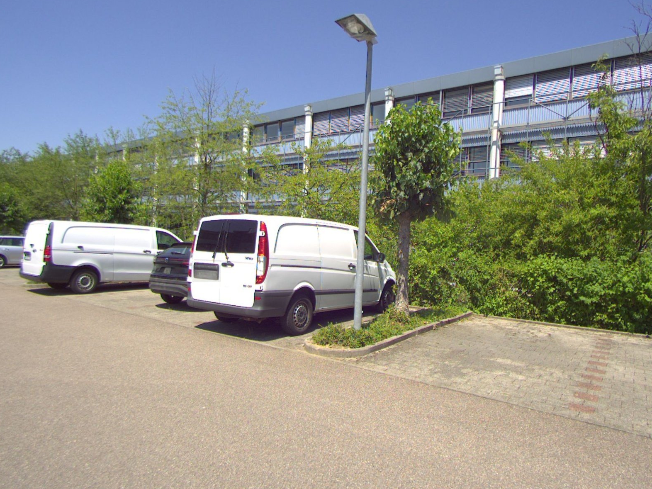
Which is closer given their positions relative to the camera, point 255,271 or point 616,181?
point 255,271

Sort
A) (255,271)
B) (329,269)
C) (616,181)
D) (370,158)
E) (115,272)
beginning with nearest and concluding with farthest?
(255,271), (370,158), (329,269), (616,181), (115,272)

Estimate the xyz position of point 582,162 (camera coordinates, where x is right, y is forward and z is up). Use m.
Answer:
(5.47, 8.69, 1.68)

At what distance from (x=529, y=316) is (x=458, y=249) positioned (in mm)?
3038

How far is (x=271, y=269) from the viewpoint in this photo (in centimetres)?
614

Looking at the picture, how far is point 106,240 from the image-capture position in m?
11.4

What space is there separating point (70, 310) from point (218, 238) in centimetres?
387

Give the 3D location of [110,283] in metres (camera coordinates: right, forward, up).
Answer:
(-6.63, 12.61, -1.14)

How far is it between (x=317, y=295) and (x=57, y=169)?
28.5 meters

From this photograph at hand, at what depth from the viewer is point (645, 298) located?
7455 millimetres

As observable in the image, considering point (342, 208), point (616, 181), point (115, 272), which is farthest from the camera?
point (342, 208)

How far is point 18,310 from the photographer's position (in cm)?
784

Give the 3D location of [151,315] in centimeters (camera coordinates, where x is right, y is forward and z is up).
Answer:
(-328, 769, -129)

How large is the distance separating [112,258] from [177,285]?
4207mm

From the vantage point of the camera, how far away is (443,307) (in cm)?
871

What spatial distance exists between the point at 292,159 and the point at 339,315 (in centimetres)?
2121

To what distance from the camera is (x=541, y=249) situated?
385 inches

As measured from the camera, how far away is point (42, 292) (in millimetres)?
10181

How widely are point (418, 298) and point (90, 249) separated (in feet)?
28.8

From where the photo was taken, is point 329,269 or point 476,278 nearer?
point 329,269

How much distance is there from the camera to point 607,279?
782 centimetres

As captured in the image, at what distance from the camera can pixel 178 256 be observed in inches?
337

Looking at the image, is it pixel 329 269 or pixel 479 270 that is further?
pixel 479 270
